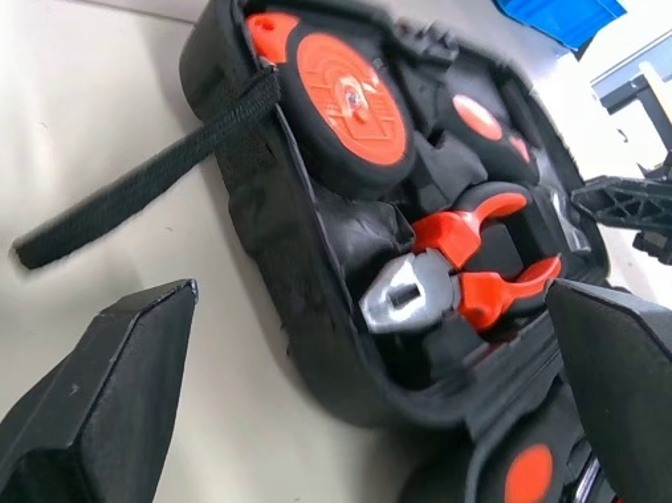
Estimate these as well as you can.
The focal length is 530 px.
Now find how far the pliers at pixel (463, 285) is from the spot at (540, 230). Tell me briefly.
Looks like 90 mm.

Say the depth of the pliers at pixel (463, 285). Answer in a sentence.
It's 172 mm away.

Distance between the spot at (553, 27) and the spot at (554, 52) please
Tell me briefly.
Just about 31 mm.

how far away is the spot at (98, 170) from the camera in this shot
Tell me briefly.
Estimated at 121 mm.

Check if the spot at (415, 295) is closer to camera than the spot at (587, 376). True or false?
false

